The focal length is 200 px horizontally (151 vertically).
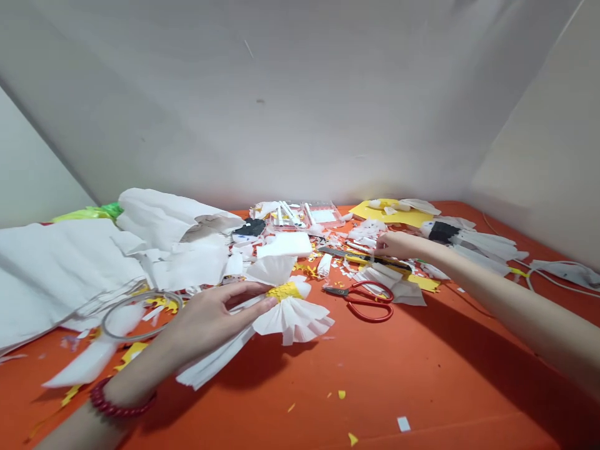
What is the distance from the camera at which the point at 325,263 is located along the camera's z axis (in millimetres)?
373

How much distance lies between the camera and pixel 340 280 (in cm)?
35.1

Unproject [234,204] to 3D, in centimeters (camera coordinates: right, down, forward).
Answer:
(-19.0, -8.0, 59.9)

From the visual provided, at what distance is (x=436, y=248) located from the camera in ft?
0.869

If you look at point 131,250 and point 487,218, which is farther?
point 487,218

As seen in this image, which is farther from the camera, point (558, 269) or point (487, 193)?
point (487, 193)

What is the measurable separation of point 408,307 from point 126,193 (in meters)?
0.615

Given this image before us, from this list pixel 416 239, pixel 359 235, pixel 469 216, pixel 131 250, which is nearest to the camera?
pixel 416 239

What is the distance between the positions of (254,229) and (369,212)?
32.2cm

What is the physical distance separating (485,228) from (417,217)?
176 mm

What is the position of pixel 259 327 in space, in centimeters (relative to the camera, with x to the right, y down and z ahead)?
(-3.9, 13.7, 20.3)

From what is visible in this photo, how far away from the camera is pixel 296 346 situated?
25.7 centimetres

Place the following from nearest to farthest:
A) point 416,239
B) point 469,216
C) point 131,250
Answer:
point 416,239 < point 131,250 < point 469,216

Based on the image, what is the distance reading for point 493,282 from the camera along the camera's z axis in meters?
0.210

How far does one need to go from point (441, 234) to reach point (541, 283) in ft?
0.610

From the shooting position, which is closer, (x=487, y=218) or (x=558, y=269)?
(x=558, y=269)

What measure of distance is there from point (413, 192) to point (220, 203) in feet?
1.960

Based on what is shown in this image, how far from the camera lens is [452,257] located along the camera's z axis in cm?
24.9

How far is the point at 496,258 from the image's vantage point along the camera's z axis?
14.03 inches

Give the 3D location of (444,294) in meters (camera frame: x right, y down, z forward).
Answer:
(0.242, 0.153, 0.306)

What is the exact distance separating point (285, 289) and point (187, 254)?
234mm

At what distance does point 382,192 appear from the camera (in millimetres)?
626

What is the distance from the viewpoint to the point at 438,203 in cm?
57.3
